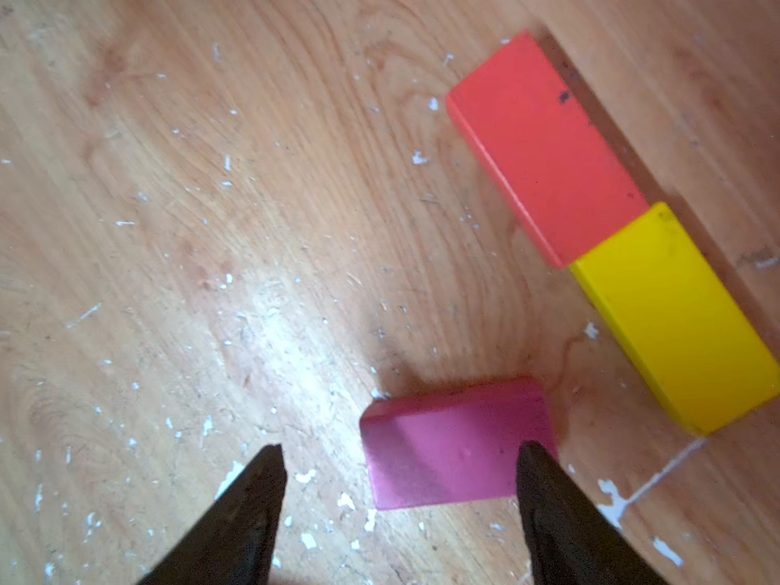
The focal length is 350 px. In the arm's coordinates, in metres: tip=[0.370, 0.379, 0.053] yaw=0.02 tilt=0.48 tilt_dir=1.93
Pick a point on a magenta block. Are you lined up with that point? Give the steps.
Magenta block: pixel (442, 444)
Spot straight below the gripper: (415, 431)
Gap right in the image ~ 0.008 m
Gap up in the image ~ -0.003 m
Image right, in the arm's axes = (cos(yaw), sin(yaw)) = (cos(0.02), sin(0.02)) = (1.000, 0.020)
Image up, in the arm's axes = (-sin(yaw), cos(yaw)) = (-0.020, 1.000)
Move = gap right * image right + gap up * image up = 0.008 * (1.000, 0.020) + (-0.003) * (-0.020, 1.000) = (0.008, -0.003) m
New position = tip + move = (0.370, 0.379) + (0.008, -0.003) = (0.378, 0.376) m
Length of the move = sqrt(0.008**2 + (-0.003)**2) = 0.009 m
Lined up (within 0.02 m)? 0.009 < 0.02, so yes
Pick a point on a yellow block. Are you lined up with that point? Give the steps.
Yellow block: pixel (697, 352)
Spot straight below the gripper: (415, 431)
Gap right in the image ~ 0.081 m
Gap up in the image ~ 0.027 m
Image right, in the arm's axes = (cos(yaw), sin(yaw)) = (cos(0.02), sin(0.02)) = (1.000, 0.020)
Image up, in the arm's axes = (-sin(yaw), cos(yaw)) = (-0.020, 1.000)
Move = gap right * image right + gap up * image up = 0.081 * (1.000, 0.020) + 0.027 * (-0.020, 1.000) = (0.080, 0.029) m
New position = tip + move = (0.370, 0.379) + (0.080, 0.029) = (0.450, 0.408) m
Length of the move = sqrt(0.080**2 + 0.029**2) = 0.085 m
Lined up (within 0.02 m)? 0.085 >= 0.02, so no
